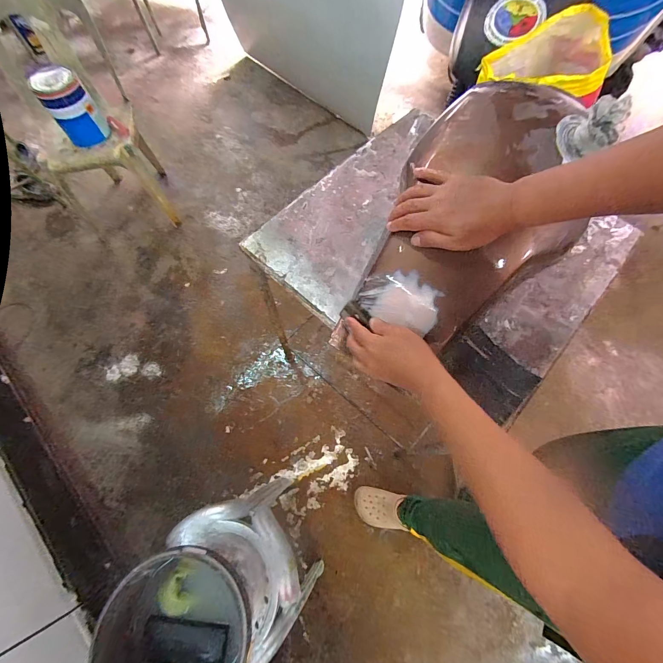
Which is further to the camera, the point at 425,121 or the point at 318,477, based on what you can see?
the point at 318,477

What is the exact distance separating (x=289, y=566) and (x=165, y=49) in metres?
2.806

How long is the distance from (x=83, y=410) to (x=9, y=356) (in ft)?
1.452

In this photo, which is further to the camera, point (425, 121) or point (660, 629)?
point (425, 121)

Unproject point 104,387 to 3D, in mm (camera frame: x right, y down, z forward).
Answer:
(-906, 225, 1265)

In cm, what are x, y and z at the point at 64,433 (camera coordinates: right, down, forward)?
(-100.6, 38.3, 119.5)

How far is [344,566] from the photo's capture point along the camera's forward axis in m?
1.023

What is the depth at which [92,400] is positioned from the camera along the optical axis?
1245 millimetres

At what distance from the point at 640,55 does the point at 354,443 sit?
7.476ft

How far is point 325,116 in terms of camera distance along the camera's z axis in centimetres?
176.5

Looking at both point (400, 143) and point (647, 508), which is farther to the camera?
point (400, 143)

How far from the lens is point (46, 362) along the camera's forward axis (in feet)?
4.358

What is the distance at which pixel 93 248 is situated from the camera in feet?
4.806

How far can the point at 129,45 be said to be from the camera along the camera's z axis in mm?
1962

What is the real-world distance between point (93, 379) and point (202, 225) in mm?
818

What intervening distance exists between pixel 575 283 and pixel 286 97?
185.6 cm

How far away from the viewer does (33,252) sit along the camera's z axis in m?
1.451

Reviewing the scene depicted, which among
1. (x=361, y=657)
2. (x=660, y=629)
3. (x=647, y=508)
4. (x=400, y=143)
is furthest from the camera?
(x=361, y=657)

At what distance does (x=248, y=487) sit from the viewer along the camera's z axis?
3.675 feet

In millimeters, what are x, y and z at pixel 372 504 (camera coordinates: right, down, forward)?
(134, 572, 1048)

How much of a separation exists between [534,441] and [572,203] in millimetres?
1107

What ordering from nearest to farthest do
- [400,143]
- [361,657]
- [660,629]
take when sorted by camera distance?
[660,629] < [400,143] < [361,657]

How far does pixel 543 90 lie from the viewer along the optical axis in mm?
479
